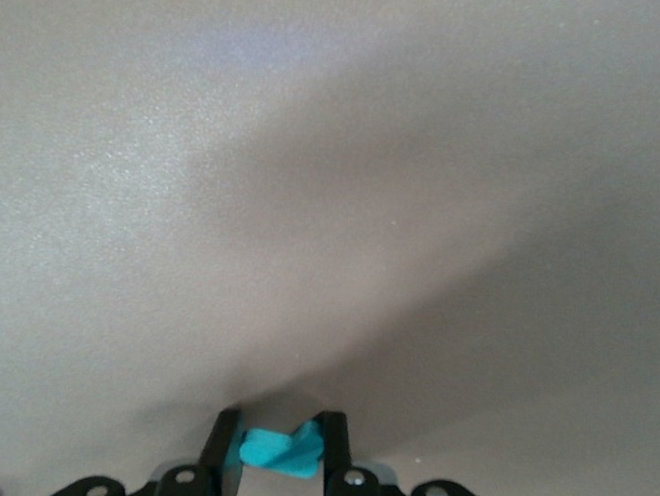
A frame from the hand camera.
Tell me how far it is between the spot at (291, 9) and the spot at (290, 462). Use centimetres. Answer in JSON.
Answer:
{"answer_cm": 13.4}
Of the spot at (492, 490) and the spot at (518, 100), which sits deeper in the scene? Answer in JSON.
Answer:
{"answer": "spot at (492, 490)"}
depth of the spot at (20, 390)
Use centimetres. Answer in JSON.
Answer:
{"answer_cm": 15.2}
The spot at (290, 462) — depth? Use centimetres. Answer in JSON.
Answer:
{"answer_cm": 14.9}
Estimate the distance from the camera to the spot at (202, 231). Use centimetres. Answer in JSON.
Answer:
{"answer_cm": 14.3}
